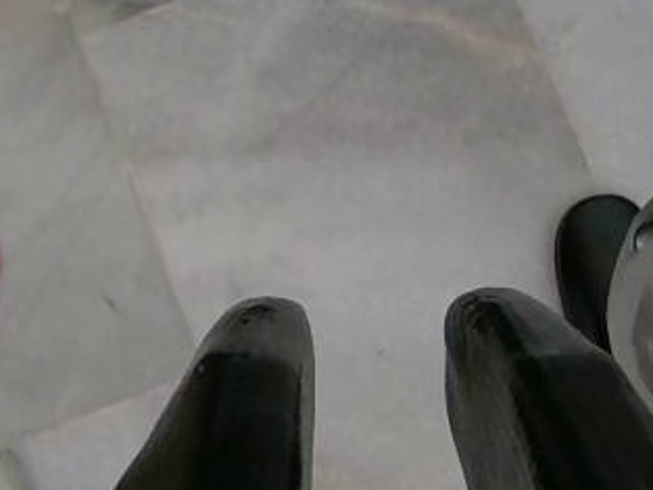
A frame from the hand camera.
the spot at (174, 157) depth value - 681 millimeters
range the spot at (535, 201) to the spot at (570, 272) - 63 millimeters
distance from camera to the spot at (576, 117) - 610 millimeters
